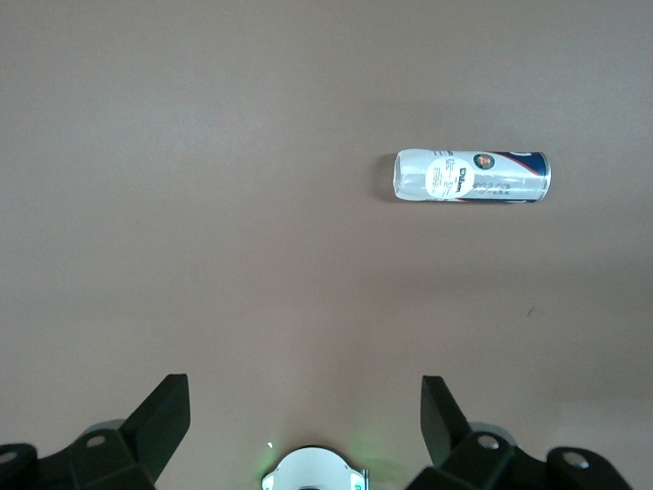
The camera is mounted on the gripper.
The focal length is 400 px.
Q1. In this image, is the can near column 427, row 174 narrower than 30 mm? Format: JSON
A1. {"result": false}

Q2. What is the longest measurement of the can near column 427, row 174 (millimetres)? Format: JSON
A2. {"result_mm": 224}

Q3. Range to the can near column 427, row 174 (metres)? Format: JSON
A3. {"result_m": 0.55}

